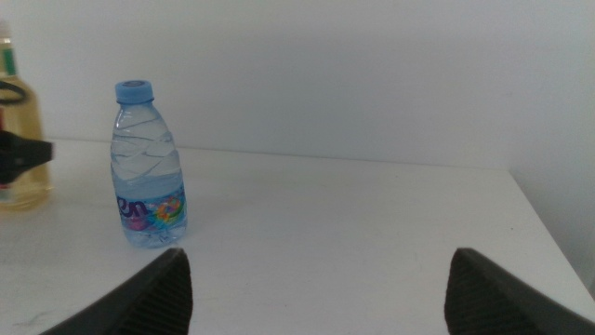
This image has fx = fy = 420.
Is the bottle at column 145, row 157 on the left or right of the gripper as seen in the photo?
left

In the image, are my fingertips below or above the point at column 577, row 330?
above

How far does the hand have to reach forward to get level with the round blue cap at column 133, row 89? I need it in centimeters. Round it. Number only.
28

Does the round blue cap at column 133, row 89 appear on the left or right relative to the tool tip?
left

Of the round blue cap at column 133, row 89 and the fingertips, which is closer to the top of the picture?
the round blue cap at column 133, row 89

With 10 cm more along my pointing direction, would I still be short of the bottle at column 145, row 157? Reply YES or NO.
YES

